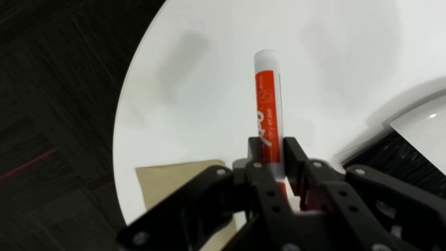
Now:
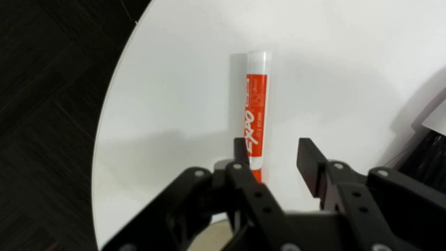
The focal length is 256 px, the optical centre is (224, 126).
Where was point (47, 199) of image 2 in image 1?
[51, 109]
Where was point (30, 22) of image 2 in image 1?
out of view
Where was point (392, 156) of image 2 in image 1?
[360, 143]
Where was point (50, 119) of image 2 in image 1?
[63, 33]
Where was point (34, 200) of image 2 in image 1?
[39, 106]
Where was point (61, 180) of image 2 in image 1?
[66, 94]
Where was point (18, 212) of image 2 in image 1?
[23, 114]
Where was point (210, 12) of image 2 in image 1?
out of view
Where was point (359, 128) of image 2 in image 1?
[341, 115]
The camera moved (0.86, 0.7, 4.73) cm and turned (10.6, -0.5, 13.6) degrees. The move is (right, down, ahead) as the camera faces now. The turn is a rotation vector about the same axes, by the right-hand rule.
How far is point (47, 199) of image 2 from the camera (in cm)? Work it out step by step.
Match in image 1: (51, 109)
Lens distortion: small
Without the rotation = (51, 109) rotated by (-10.6, 0.5, -13.6) degrees = (57, 198)
Shift in x = 57 − 47 = 10 px
Pixels from centre = 57 − 224 = -167 px
Depth = (focal length × move right − pixels from centre × move ahead) ÷ shift = (256 × 0.86 − (-167) × 4.73) ÷ 10 = (220.16 − (-789.91)) ÷ 10 = 1010.07 ÷ 10 = 101.0 cm
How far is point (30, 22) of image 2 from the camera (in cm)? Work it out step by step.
Match in image 1: out of view, so can't triangulate
Depth by eye ≈ 86.2 cm
